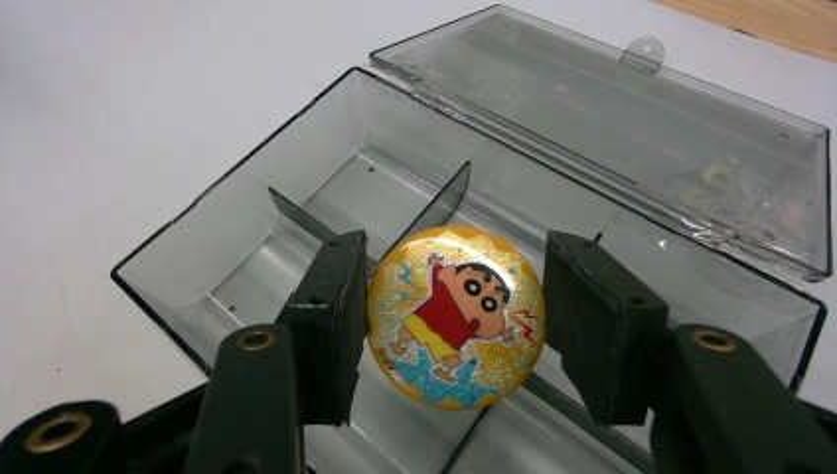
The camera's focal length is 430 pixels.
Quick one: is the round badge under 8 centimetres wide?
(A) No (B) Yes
B
